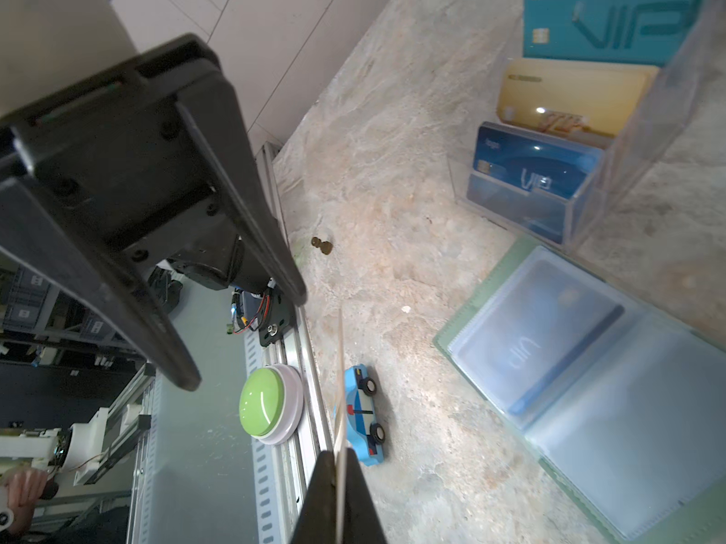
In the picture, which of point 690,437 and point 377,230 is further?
point 377,230

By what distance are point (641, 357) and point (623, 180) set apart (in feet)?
0.34

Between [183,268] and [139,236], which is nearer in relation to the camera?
[139,236]

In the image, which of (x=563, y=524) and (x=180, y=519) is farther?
(x=180, y=519)

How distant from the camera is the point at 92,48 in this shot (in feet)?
0.32

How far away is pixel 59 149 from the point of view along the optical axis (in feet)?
0.29

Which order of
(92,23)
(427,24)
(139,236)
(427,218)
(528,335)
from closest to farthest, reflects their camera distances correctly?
(92,23), (139,236), (528,335), (427,218), (427,24)

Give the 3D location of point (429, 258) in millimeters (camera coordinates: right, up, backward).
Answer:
(60, 10, -298)

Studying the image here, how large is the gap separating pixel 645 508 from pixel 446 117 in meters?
0.32

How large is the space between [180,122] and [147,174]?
0.96 inches

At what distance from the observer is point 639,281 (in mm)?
203

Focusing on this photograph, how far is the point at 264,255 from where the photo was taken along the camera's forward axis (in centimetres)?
11.9

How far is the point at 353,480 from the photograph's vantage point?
0.237ft

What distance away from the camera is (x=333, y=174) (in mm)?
443

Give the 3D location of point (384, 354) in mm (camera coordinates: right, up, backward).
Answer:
(19, -75, -295)

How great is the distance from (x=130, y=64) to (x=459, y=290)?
9.69 inches

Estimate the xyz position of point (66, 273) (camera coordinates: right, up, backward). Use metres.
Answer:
(-0.087, 0.000, -0.081)

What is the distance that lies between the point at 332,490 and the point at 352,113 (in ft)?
1.53

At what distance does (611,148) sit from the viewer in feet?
0.62

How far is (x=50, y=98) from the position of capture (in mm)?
94

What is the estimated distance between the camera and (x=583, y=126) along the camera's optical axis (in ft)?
0.68

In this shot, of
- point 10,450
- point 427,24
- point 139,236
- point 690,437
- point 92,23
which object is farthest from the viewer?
point 10,450

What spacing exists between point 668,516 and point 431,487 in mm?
128
